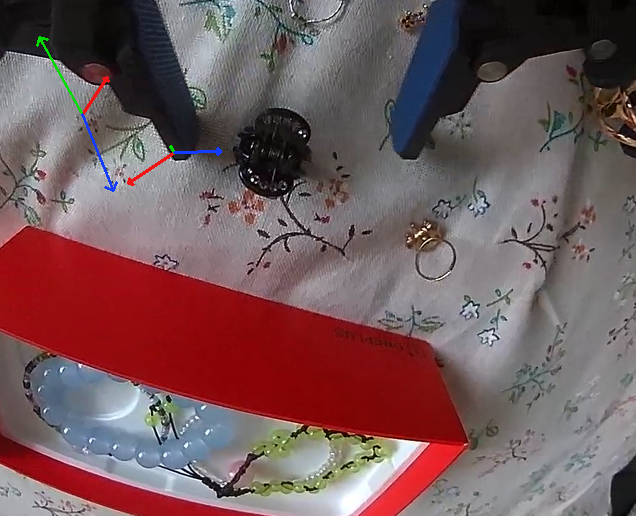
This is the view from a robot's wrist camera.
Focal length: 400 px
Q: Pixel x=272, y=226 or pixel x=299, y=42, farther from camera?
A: pixel x=272, y=226
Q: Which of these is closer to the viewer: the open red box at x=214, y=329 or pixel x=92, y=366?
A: pixel x=92, y=366
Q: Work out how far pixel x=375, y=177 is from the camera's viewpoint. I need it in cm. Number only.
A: 13.5
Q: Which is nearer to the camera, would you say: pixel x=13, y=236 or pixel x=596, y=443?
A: pixel x=13, y=236
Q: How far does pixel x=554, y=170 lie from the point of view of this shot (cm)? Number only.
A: 13.6
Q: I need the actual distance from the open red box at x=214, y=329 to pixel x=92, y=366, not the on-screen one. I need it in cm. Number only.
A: 4.2
